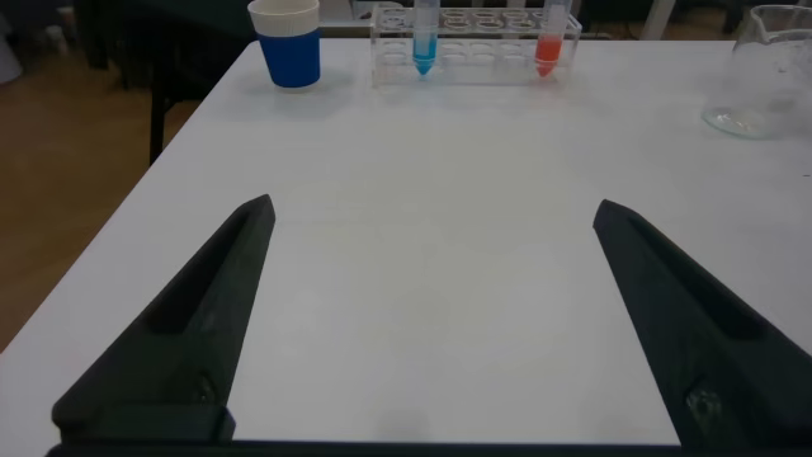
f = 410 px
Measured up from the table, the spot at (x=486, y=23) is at 57 mm.
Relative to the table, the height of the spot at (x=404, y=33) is 50 mm.
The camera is 225 mm above the table.
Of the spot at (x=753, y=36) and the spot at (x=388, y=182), the spot at (x=753, y=36) is higher.
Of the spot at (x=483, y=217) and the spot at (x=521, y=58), the spot at (x=483, y=217) is lower.
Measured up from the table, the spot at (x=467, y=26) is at 56 mm.
